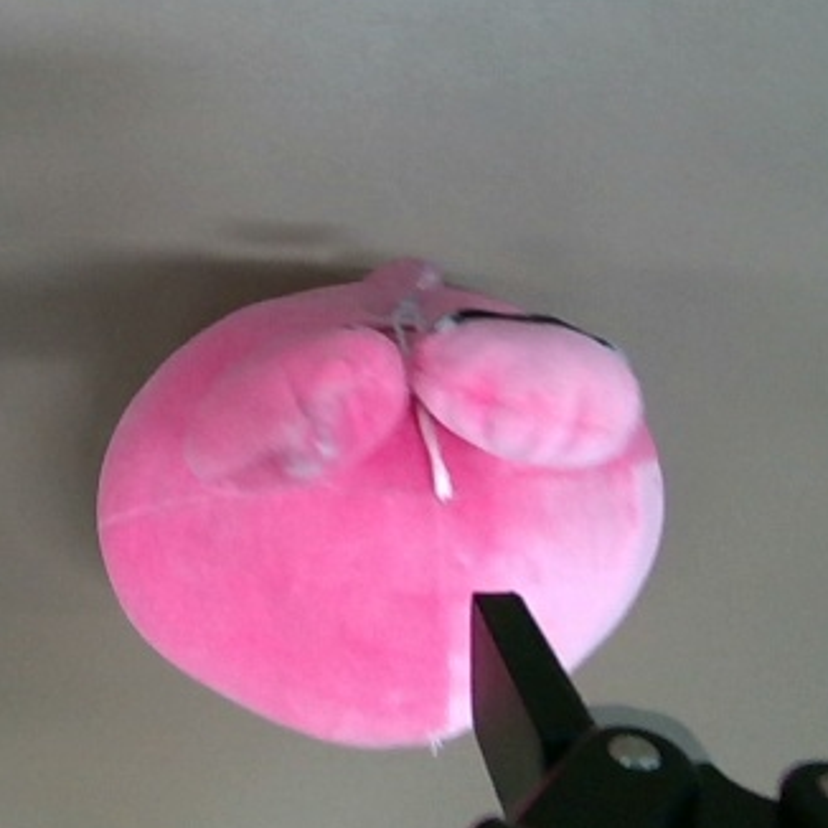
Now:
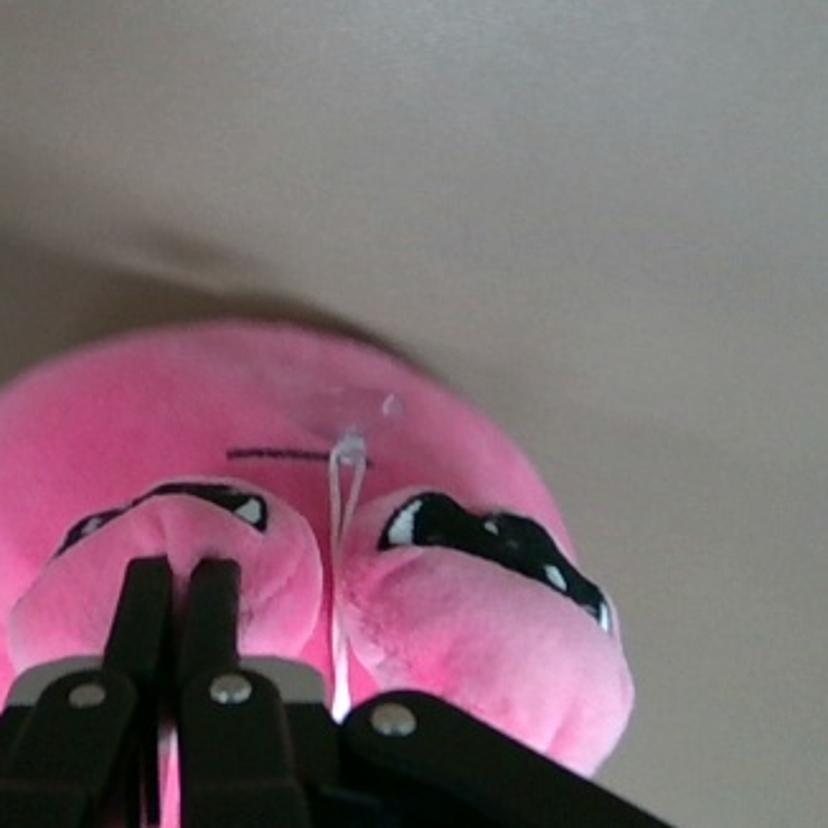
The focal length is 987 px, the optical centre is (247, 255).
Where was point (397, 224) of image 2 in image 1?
[410, 164]
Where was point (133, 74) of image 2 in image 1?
[169, 110]
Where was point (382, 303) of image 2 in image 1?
[418, 231]
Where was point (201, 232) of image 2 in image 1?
[258, 217]
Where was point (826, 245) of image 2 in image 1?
[766, 74]
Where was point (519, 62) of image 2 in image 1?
[463, 7]
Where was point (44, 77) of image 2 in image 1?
[102, 132]
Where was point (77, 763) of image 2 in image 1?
on the gripper
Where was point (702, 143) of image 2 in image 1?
[632, 24]
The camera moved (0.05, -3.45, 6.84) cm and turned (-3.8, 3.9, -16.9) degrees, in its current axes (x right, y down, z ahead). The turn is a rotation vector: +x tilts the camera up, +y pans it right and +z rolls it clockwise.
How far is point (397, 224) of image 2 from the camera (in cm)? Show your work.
Match in image 1: (410, 164)
Lens distortion: small
With the camera's turn undone = (410, 164) rotated by (3.8, -3.9, 16.9) degrees = (372, 141)
Disparity in y = 141 - 224 = -83 px
Pixels from centre = 141 - 255 = -114 px
Depth = (focal length · move down - pixels from centre · move ahead) / disparity = (987 · (-3.45) - (-114) · 6.84) / (-83) = (-3405.15 - (-779.76)) / (-83) = -2625.39 / (-83) = 31.6 cm
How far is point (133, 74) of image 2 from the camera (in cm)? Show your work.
Match in image 1: (169, 110)
Lens distortion: small
With the camera's turn undone = (169, 110) rotated by (3.8, -3.9, 16.9) degrees = (157, 15)
Disparity in y = 15 - 74 = -59 px
Pixels from centre = 15 - 255 = -240 px
Depth = (focal length · move down - pixels from centre · move ahead) / disparity = (987 · (-3.45) - (-240) · 6.84) / (-59) = (-3405.15 - (-1641.6)) / (-59) = -1763.55 / (-59) = 29.9 cm
